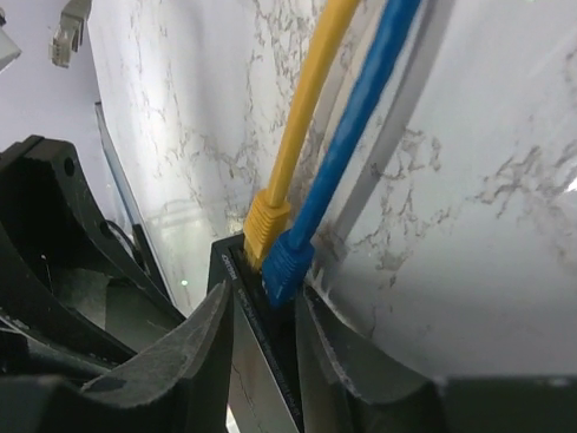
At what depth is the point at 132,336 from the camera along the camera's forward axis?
213 millimetres

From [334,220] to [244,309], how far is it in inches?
1.81

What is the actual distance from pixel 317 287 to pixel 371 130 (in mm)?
67

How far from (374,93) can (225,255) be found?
94 mm

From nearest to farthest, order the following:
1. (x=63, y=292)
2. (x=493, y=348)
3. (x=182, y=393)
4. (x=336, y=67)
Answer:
1. (x=182, y=393)
2. (x=493, y=348)
3. (x=336, y=67)
4. (x=63, y=292)

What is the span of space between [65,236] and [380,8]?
15.4cm

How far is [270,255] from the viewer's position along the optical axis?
0.144 m

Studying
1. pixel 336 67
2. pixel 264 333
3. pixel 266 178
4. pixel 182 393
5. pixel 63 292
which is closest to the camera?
pixel 182 393

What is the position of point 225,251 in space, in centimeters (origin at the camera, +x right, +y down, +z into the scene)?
(-2.3, 1.3, 16.8)

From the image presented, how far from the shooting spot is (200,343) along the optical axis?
93 millimetres

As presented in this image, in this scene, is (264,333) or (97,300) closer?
(264,333)

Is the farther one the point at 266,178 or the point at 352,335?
the point at 266,178

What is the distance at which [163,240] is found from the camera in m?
0.447

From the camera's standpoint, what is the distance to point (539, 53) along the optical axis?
70 mm

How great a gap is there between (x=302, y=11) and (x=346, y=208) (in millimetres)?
53

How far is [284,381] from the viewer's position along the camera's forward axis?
0.143 m

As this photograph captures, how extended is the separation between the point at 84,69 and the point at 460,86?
0.641 meters

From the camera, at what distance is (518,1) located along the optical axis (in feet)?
0.232

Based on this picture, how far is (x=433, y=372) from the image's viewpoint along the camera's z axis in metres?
0.114

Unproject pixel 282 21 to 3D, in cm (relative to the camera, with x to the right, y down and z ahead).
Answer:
(-0.2, -5.5, 13.3)

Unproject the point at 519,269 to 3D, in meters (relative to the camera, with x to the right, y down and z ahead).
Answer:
(0.041, 0.009, 0.083)

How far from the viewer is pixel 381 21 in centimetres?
8.3
